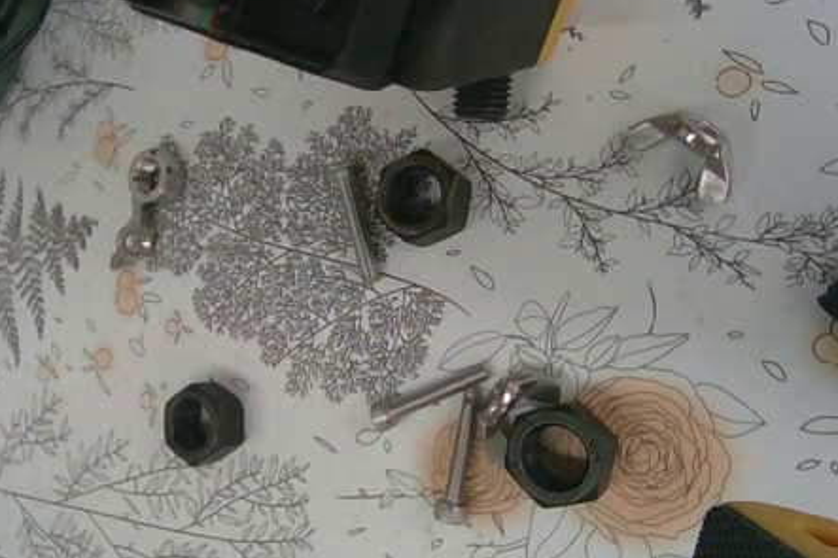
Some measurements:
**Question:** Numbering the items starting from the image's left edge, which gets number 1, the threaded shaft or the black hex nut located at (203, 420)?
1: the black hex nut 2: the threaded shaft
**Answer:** 1

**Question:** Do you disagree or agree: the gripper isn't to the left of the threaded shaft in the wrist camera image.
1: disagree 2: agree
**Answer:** 1

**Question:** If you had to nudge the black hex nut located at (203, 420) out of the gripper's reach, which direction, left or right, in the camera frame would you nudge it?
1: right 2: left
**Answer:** 2

